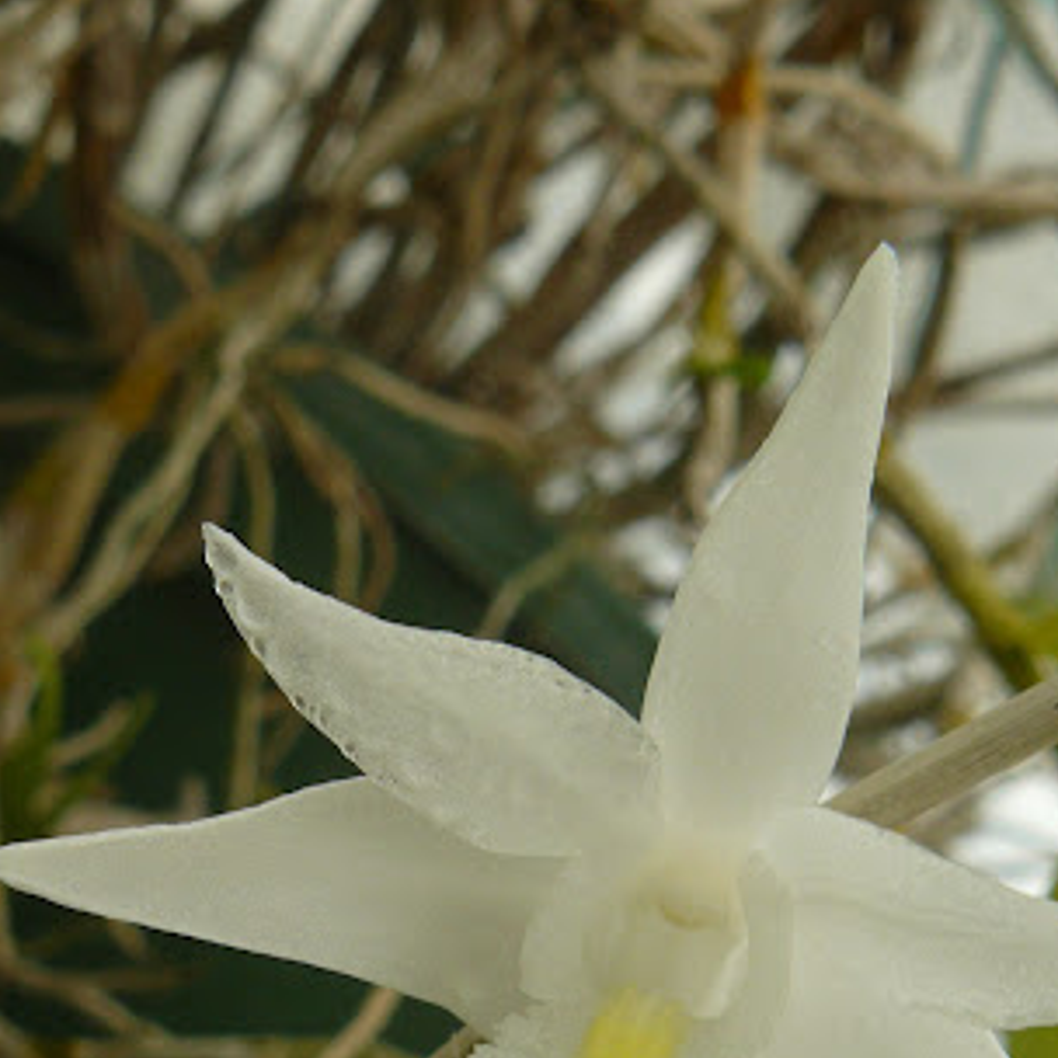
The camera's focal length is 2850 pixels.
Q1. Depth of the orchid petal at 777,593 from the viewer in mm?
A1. 100 mm.

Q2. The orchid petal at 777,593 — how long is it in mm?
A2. 21 mm.

